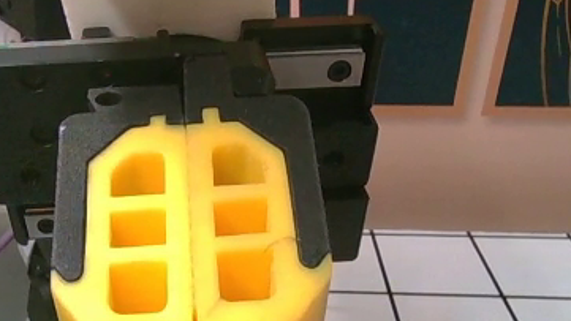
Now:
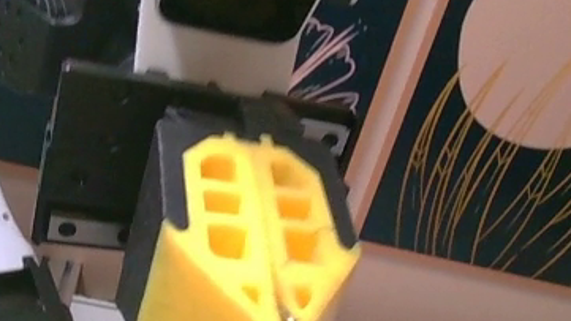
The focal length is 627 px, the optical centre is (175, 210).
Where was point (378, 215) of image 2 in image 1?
[516, 73]
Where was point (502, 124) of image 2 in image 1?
out of view
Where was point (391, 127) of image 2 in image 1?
out of view
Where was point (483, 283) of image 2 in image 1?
out of view
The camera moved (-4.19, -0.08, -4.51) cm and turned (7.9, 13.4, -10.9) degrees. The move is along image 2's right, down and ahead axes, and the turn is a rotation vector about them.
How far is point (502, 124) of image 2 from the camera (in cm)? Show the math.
In image 1: out of view, so can't triangulate
Estimated depth: about 72.2 cm
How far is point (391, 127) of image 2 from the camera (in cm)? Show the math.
In image 1: out of view, so can't triangulate
Estimated depth: about 72.1 cm
